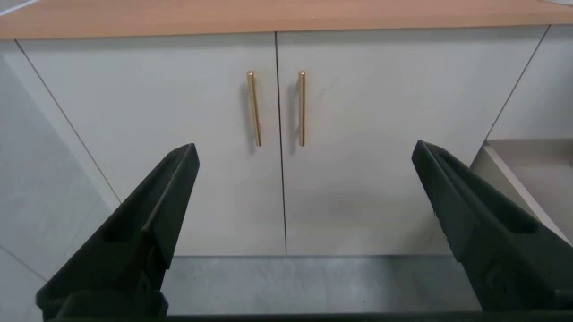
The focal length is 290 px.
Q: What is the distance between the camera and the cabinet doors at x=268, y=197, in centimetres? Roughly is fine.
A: It's roughly 68cm from the lens.
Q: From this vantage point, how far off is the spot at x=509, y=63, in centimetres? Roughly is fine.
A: Roughly 46cm from the viewpoint.
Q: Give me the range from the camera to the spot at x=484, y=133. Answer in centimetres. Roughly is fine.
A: Somewhere near 56cm.
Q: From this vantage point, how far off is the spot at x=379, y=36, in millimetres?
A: Close to 429mm.
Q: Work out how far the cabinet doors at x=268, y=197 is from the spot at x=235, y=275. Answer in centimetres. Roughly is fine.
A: Around 38cm.
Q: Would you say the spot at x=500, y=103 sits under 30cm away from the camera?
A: no
